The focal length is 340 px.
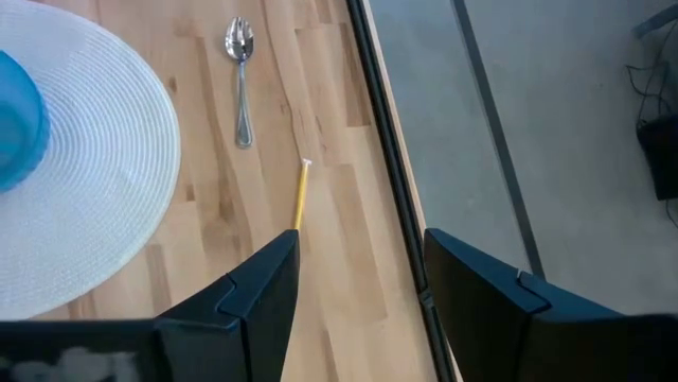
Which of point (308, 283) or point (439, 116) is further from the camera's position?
point (439, 116)

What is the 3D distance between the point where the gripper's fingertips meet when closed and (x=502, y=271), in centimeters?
4.2

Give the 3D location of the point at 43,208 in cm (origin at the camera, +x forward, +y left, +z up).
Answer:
(37.5, 32.2, -2.1)

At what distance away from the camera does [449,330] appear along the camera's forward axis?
9.0 centimetres

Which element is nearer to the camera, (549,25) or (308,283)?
(308,283)

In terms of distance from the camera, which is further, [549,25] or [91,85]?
[549,25]

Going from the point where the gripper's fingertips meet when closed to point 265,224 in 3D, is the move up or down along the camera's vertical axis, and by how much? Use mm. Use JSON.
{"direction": "down", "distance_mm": 27}

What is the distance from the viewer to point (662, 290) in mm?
1900

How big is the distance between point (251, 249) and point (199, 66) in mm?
254

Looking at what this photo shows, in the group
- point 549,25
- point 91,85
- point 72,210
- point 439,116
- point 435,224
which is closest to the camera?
point 72,210

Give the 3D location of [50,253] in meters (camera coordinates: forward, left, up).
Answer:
(0.369, 0.309, -0.069)

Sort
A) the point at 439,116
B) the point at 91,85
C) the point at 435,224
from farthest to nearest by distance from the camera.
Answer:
the point at 439,116 → the point at 435,224 → the point at 91,85

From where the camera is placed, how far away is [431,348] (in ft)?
1.600

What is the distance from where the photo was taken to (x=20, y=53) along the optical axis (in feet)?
1.298

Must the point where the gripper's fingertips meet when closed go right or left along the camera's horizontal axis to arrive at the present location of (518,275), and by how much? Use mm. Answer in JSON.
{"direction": "right", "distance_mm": 28}

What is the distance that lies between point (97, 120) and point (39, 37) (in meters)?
0.118

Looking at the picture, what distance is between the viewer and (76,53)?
16.31 inches

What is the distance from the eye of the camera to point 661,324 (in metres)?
0.038

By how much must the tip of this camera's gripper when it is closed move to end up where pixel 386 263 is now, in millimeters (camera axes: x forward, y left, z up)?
(384, -60, -87)

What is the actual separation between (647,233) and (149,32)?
256.4cm

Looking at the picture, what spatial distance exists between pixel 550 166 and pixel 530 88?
1.444 ft

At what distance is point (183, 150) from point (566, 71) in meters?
2.290

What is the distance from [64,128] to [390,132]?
41.6cm

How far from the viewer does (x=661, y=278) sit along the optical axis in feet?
6.282

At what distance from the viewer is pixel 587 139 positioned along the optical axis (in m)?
1.954

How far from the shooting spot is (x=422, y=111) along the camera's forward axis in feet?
5.305

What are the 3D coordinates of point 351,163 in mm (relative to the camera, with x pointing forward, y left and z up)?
(505, -21, 37)
